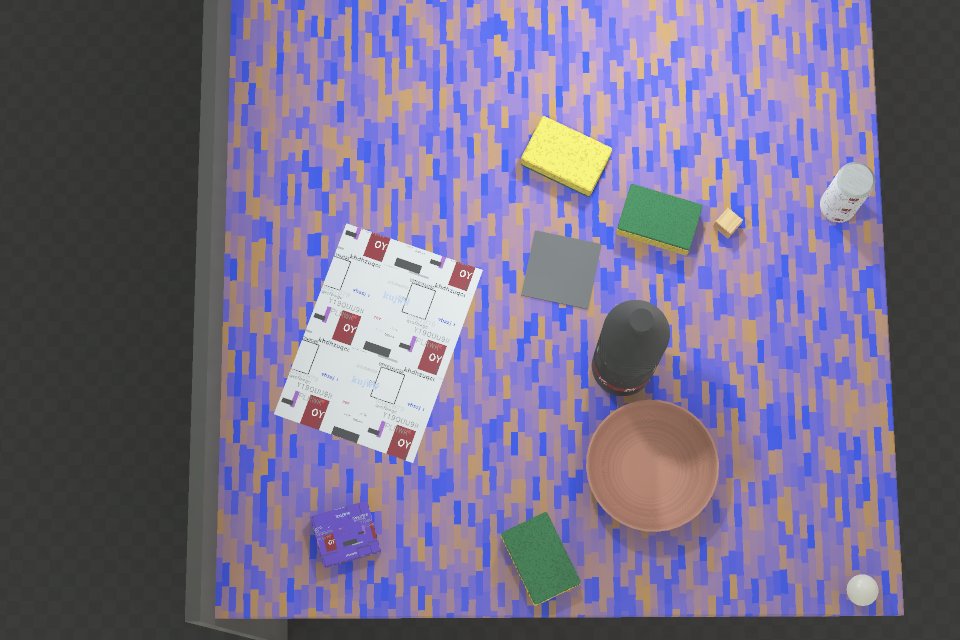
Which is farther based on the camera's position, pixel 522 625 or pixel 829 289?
pixel 522 625

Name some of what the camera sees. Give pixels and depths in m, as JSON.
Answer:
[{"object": "sponge", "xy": [659, 219], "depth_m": 2.510}]

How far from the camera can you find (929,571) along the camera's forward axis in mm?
3347

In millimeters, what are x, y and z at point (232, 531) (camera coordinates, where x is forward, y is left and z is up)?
(2454, 346, -296)

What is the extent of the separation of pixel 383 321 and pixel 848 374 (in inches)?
26.30

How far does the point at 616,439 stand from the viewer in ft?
8.093

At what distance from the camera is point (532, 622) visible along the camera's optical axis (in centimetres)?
332.8

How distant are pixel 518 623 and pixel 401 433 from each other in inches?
37.78

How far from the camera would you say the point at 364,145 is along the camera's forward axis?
2573 mm

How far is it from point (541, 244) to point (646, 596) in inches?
20.60

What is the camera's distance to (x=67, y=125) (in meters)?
3.538

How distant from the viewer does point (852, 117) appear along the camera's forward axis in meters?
2.580

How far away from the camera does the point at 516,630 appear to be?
10.909 feet

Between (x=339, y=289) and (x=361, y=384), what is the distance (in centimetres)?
14.3

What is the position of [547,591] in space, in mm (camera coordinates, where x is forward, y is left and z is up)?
(2406, -93, -372)

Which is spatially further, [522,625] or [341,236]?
[522,625]

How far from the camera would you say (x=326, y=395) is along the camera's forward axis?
2494 millimetres
